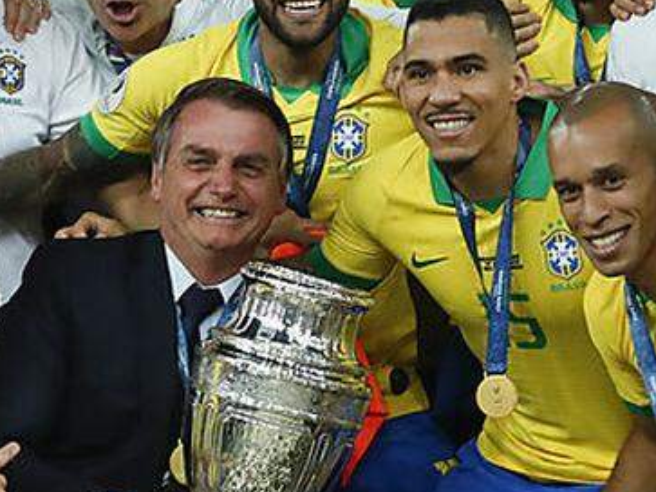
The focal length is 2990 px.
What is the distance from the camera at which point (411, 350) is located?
6.86 meters

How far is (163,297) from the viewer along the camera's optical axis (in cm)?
636

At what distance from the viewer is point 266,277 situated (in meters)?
5.93

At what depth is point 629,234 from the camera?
6.02 metres

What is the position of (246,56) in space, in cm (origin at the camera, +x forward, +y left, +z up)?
(669, 18, 42)

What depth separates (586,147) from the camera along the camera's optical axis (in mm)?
6018

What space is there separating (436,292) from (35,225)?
41.2 inches

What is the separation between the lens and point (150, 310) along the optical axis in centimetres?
636

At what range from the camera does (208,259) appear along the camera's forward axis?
6.36 metres

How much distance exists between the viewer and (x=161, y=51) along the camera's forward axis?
6798mm

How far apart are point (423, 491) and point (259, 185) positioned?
86 cm

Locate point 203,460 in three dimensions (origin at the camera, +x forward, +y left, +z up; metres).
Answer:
(5.96, 0.25, -0.43)

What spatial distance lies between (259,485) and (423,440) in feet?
3.09

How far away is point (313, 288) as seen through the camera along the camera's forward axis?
593 cm

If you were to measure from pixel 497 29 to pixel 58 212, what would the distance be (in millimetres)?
1249

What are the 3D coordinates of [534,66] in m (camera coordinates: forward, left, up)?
(6.93, -0.47, 0.41)

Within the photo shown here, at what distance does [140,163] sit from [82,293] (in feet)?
1.84

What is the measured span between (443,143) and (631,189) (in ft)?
1.57
